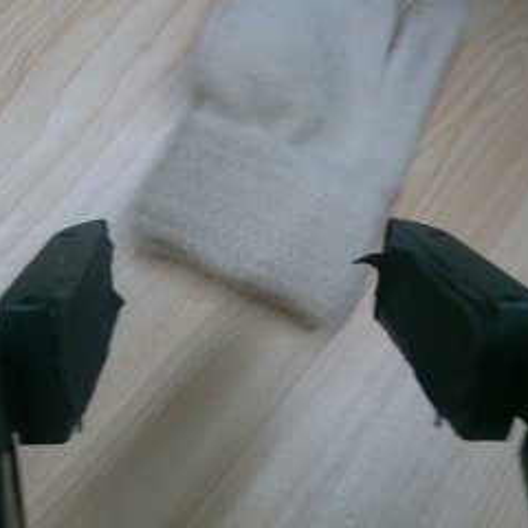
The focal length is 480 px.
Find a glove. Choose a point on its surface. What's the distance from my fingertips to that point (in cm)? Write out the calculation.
Where the fingertips would meet: at (234, 243), depth ≈ 10.8 cm
Glove: at (267, 192), depth ≈ 16.4 cm
Ahead = object depth − fingertip depth = 16.4 − 10.8 = 5.6 cm
Right of the fingertips ≈ 1.4 cm
Down from the fingertips ≈ -2.0 cm
Straight-line distance = √(ahead² + right² + down²) = √(5.6² + 1.4² + (-2.0)²) = 6.1 cm
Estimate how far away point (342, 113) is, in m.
0.19
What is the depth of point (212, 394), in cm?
14.9
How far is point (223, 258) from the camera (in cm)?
15.5
